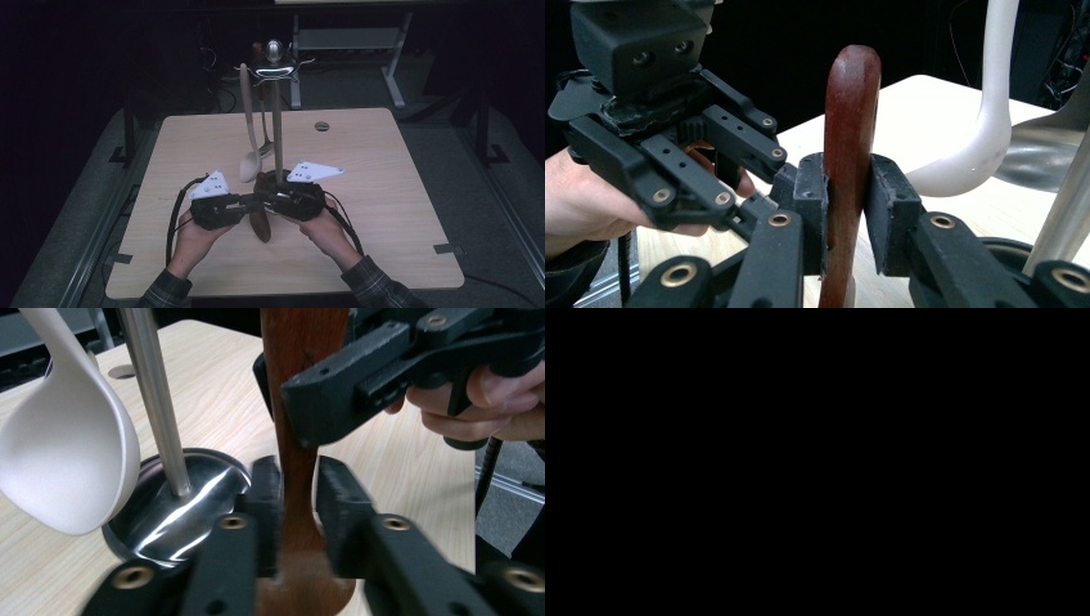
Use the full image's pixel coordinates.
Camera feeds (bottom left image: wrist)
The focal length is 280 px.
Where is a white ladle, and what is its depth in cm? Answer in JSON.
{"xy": [68, 437], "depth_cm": 14.7}
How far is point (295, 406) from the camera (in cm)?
8.9
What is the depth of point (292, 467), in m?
0.092
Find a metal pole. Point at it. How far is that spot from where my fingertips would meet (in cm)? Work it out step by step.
Where the fingertips would meet: pixel (296, 480), depth ≈ 11.4 cm
Metal pole: pixel (155, 398), depth ≈ 18.8 cm
Ahead = object depth − fingertip depth = 18.8 − 11.4 = 7.4 cm
Right of the fingertips ≈ -8.9 cm
Down from the fingertips ≈ -5.0 cm
Straight-line distance = √(ahead² + right² + down²) = √(7.4² + (-8.9)² + (-5.0)²) = 12.6 cm
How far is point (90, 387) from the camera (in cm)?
13.0
